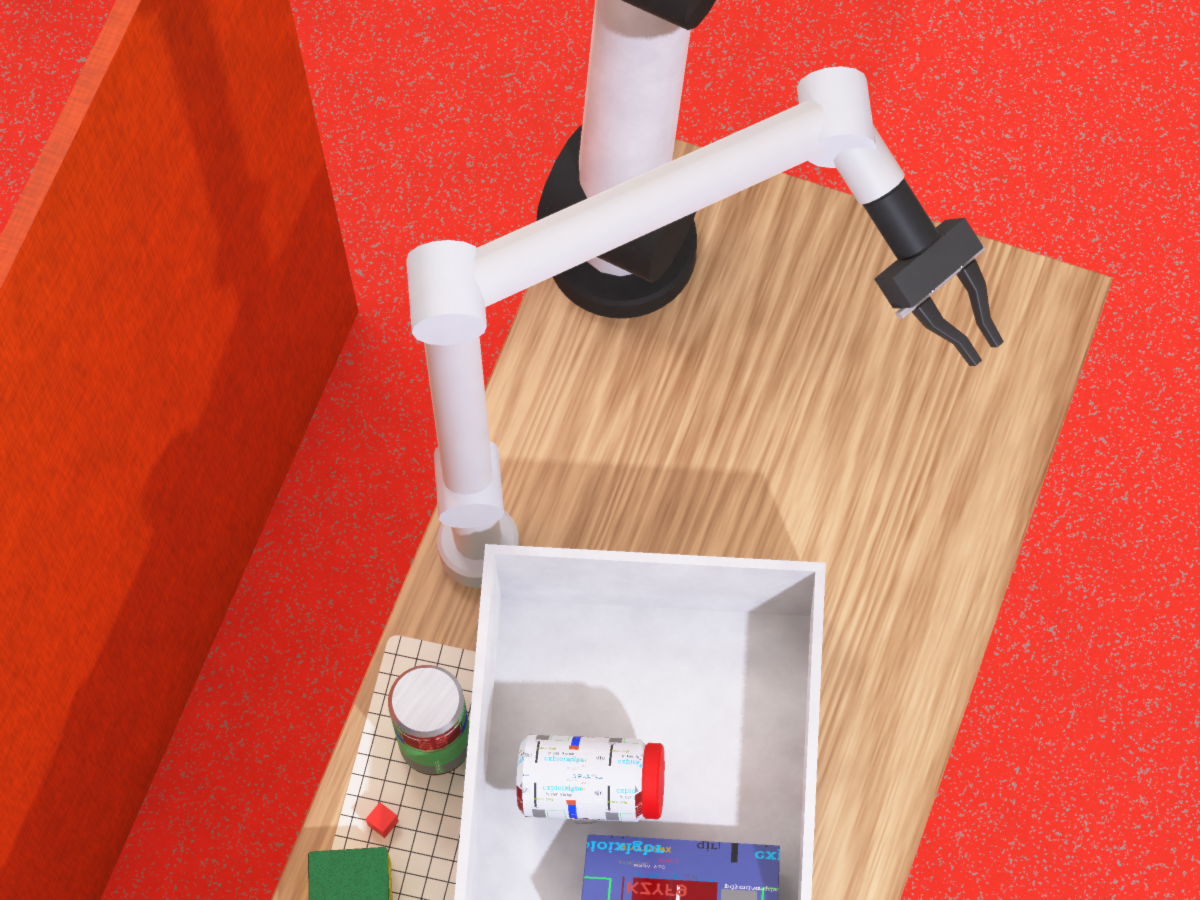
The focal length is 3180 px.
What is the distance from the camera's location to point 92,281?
112.11 inches

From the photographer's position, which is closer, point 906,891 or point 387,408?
point 906,891

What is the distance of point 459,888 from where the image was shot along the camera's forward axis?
2684 mm

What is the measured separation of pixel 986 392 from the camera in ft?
9.774

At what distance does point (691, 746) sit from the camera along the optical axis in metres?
2.849

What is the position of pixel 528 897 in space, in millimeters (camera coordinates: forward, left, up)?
(2800, 63, -394)

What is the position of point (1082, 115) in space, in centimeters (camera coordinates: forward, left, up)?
(389.6, -59.1, 41.0)

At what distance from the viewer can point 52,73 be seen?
3.953 m

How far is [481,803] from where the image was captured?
280.6 centimetres

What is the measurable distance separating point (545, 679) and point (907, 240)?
0.570 metres

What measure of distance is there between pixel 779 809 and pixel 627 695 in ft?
0.565

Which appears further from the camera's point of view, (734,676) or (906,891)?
(906,891)

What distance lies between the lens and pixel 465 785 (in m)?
2.719

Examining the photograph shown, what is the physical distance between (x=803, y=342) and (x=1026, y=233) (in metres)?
0.907

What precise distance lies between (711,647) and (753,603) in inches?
2.22

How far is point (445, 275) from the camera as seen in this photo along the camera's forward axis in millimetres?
2394

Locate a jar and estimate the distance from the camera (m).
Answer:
(590, 778), 2.734 m
